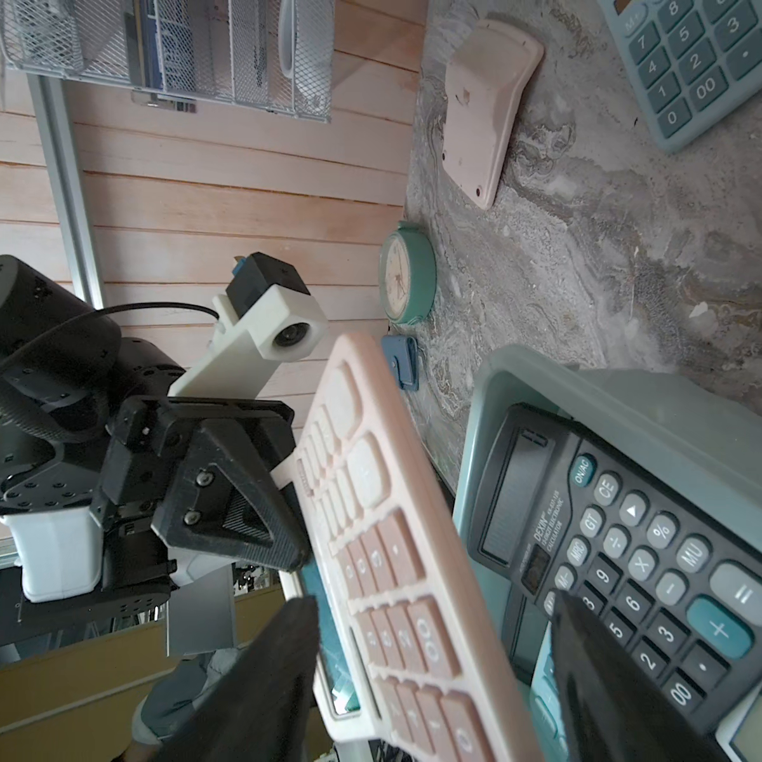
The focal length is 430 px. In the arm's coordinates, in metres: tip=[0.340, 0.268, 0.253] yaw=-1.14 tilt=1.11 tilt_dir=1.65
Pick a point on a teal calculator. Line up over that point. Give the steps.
Teal calculator: at (705, 51)
Where the gripper would land: (449, 615)
Gap right in the image ≈ -0.089 m (measured in the arm's xy plane; from this camera angle, the point appears right of the landing spot)
Gap up in the image ≈ 0.201 m
Image right, in the arm's axes = (cos(yaw), sin(yaw)) = (cos(-1.14), sin(-1.14)) = (0.418, -0.909)
Image up, in the arm's axes = (-sin(yaw), cos(yaw)) = (0.909, 0.418)
Move = gap right × image right + gap up × image up = -0.089 × (0.418, -0.909) + 0.201 × (0.909, 0.418) = (0.146, 0.165) m
New position = tip + move = (0.340, 0.268) + (0.146, 0.165) = (0.486, 0.433) m
Length of the move = √(0.146² + 0.165²) = 0.220 m
Lined up before moving (within 0.02 m)? 0.220 ≥ 0.02, so no
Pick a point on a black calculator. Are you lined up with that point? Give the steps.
Black calculator: at (578, 528)
Where the gripper would land: (449, 615)
Gap right in the image ≈ -0.079 m (measured in the arm's xy plane; from this camera angle, the point appears right of the landing spot)
Gap up in the image ≈ -0.045 m (measured in the arm's xy plane; from this camera angle, the point appears above the landing spot)
Image right, in the arm's axes = (cos(yaw), sin(yaw)) = (cos(-1.14), sin(-1.14)) = (0.418, -0.909)
Image up, in the arm's axes = (-sin(yaw), cos(yaw)) = (0.909, 0.418)
Move = gap right × image right + gap up × image up = -0.079 × (0.418, -0.909) + (-0.045) × (0.909, 0.418) = (-0.074, 0.053) m
New position = tip + move = (0.340, 0.268) + (-0.074, 0.053) = (0.266, 0.321) m
Length of the move = √((-0.074)² + 0.053²) = 0.091 m
Lined up (within 0.02 m)? 0.091 ≥ 0.02, so no
